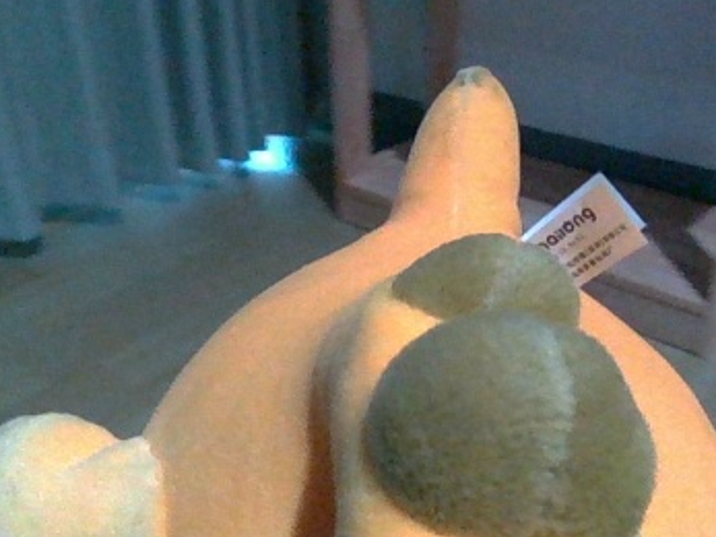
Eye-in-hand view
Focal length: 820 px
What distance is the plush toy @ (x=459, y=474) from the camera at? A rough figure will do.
6 cm.
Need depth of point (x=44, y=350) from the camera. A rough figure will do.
107 cm.
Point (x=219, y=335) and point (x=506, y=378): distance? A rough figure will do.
10 cm.
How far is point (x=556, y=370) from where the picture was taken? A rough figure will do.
7 cm.
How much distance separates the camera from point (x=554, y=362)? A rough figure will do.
7 cm.
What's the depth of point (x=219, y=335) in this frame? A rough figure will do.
16 cm.
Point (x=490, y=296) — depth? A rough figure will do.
8 cm.
